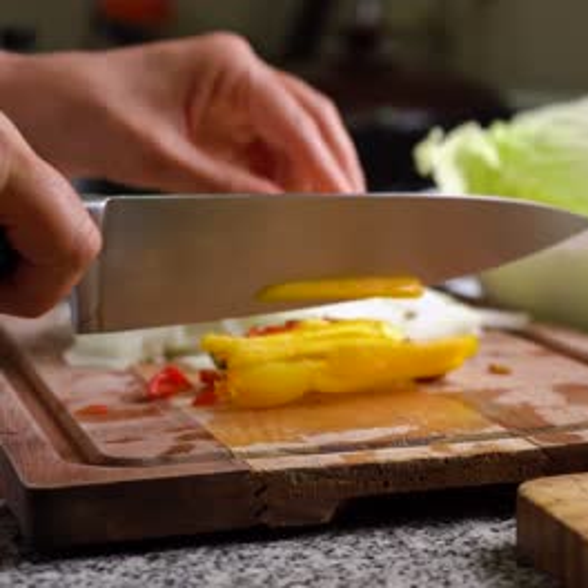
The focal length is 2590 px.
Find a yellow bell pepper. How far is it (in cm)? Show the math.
Location: (328, 361)
Edge pixels: (223, 368), (475, 350)
Size in pixels = sqrt((475 - 223)**2 + (368 - 350)**2) = 253 px
Physical size ~ 10.7 cm
Distance from the camera = focal length * physical size / size in pixels = 2590 * 10.7 / 253 = 109.5 cm
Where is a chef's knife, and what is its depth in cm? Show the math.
Location: (290, 248)
Edge pixels: (85, 275), (584, 217)
Size in pixels = sqrt((584 - 85)**2 + (275 - 217)**2) = 502 px
Physical size ~ 21.7 cm
Distance from the camera = focal length * physical size / size in pixels = 2590 * 21.7 / 502 = 112.0 cm
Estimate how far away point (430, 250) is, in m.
1.154
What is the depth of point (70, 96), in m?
1.248
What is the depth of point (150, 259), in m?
1.097
